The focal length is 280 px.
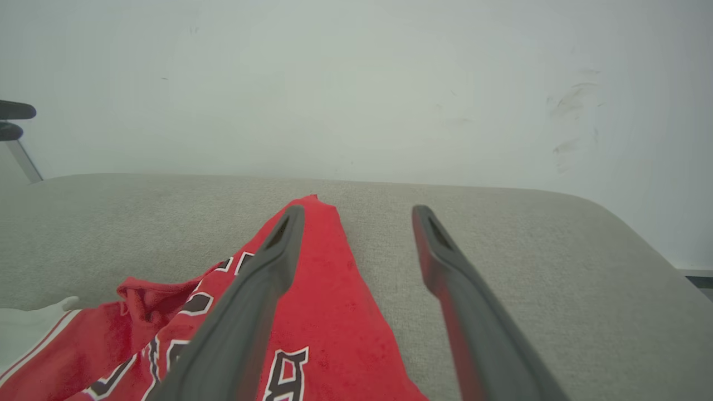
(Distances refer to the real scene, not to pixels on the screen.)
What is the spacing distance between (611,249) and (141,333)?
1.551 feet

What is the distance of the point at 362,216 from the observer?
0.363 meters

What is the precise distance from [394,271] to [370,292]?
0.141ft

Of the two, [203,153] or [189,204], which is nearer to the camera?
[189,204]

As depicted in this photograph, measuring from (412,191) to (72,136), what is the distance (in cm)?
93.8

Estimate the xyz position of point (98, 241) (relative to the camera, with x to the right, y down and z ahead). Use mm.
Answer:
(-319, 55, 326)

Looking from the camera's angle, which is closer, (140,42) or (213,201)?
(213,201)

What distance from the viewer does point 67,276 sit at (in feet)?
0.909

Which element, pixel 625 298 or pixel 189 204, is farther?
pixel 189 204

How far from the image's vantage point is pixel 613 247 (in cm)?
31.1

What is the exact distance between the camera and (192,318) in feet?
0.603

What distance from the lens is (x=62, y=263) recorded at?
0.294 meters

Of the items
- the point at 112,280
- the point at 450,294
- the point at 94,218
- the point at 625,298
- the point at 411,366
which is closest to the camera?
the point at 450,294

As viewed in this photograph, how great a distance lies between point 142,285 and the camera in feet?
0.665

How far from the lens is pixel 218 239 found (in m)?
0.326

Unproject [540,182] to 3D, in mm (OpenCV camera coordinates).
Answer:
(402, -34, 583)

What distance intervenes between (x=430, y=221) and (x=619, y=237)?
0.388 m

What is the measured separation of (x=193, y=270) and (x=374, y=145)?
1.406 ft

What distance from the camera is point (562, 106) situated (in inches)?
19.82

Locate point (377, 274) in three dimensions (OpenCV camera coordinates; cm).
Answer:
(2.3, 7.7, 27.3)

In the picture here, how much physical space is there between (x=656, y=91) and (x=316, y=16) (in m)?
0.638

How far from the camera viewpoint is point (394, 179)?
0.633 meters

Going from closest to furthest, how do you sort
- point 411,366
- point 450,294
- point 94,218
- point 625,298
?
point 450,294
point 411,366
point 625,298
point 94,218
